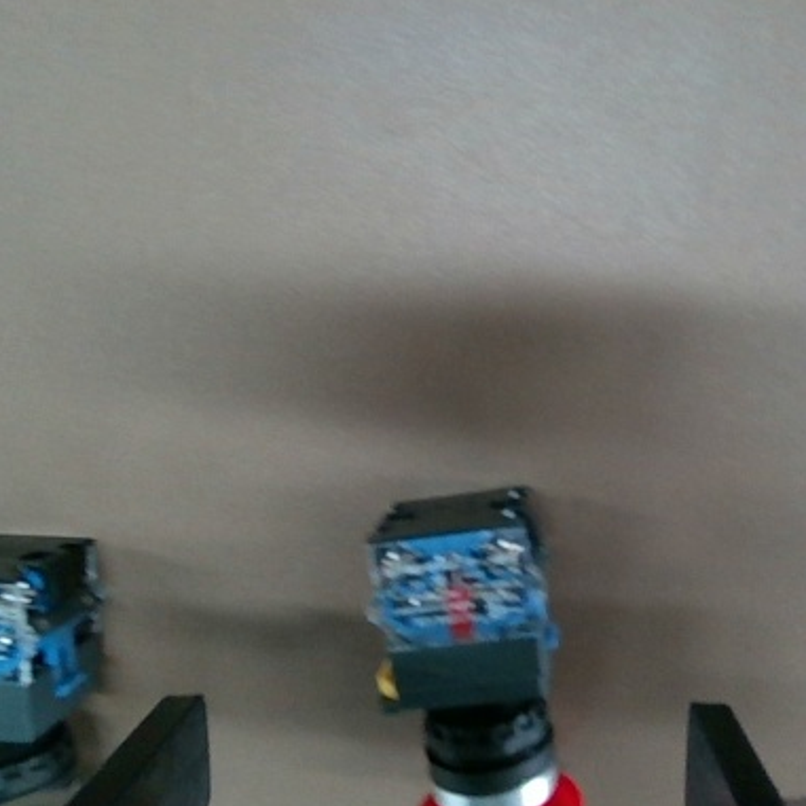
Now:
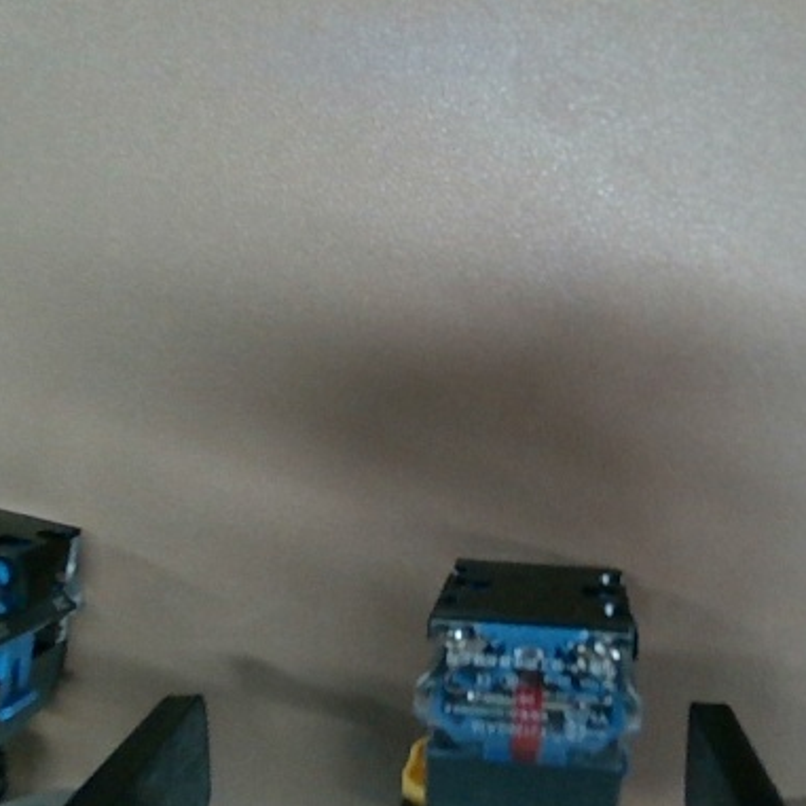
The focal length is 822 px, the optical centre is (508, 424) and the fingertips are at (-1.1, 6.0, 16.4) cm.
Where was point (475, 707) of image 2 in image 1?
[416, 607]
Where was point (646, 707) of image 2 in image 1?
[552, 584]
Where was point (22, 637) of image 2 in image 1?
[63, 629]
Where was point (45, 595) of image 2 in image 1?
[74, 594]
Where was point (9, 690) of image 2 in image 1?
[61, 672]
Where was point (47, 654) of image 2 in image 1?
[86, 643]
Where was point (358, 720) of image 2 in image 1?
[345, 650]
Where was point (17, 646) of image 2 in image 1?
[61, 637]
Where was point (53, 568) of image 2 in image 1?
[77, 572]
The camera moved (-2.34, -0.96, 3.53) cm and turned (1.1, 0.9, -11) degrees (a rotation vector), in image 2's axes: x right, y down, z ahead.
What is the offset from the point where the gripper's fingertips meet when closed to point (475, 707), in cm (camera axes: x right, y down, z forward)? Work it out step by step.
In image 1: (416, 607)
Lens distortion: small
With the camera's turn undone = (416, 607) rotated by (-1.1, -0.9, 11) degrees = (368, 602)
Parallax in x = 368 − 475 = -107 px
Pixels from centre = 368 − 508 = -140 px
Depth = (focal length × move right − pixels from centre × move ahead) / parallax = (822 × (-2.34) − (-140) × 3.53) / (-107) = (-1923.48 − (-494.2)) / (-107) = -1429.28 / (-107) = 13.4 cm
Right of the camera = (x − centre x) × depth / focal length = (475 − 508) × 13.4 / 822 = -0.5 cm
Down from the camera = (y − centre y) × depth / focal length = (707 − 424) × 13.4 / 822 = 4.6 cm
From the fingertips = (right, down, depth) − fingertips = (-0.5, 4.6, 13.4) − (-1.1, 6.0, 16.4) = (0.6, -1.4, -3.0) cm
Would closing now pinch that exact spot? maybe
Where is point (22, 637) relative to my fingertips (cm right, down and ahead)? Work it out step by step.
In image 1: (63, 629)
Lens distortion: small
With the camera's turn undone = (63, 629) rotated by (-1.1, -0.9, 11) degrees = (11, 556)
Parallax in y = 556 − 637 = -81 px
Pixels from centre = 556 − 424 = 132 px
Depth = (focal length × move down − pixels from centre × move ahead) / parallax = (822 × (-0.96) − 132 × 3.53) / (-81) = (-789.12 − 465.96) / (-81) = -1255.08 / (-81) = 15.5 cm
Right of the camera ≈ -9.3 cm
Down from the camera ≈ 4.1 cm
From the fingertips = (right, down, depth) − fingertips = (-9.3, 4.1, 15.5) − (-1.1, 6.0, 16.4) = (-8.2, -1.9, -0.9) cm
Would closing now pinch that exact spot? no
